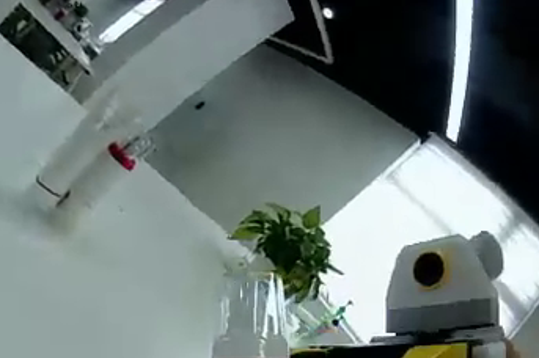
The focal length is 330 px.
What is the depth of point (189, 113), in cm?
358.8
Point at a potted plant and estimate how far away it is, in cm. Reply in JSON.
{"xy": [286, 237], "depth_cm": 112.3}
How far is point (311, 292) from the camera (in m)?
1.15
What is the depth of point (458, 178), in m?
2.39
